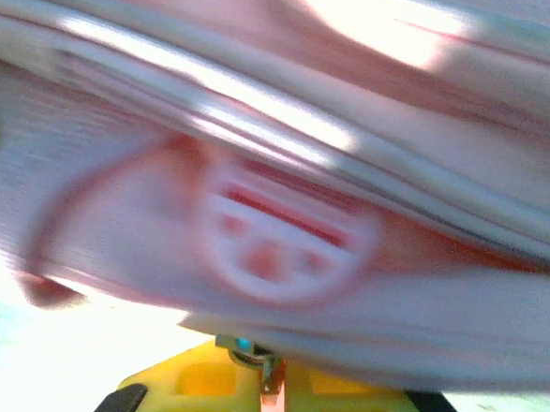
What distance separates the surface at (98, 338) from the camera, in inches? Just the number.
5.7
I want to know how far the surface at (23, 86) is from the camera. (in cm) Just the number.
8.5
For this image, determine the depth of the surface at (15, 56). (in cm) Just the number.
8.5
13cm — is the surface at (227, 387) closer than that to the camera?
Yes.
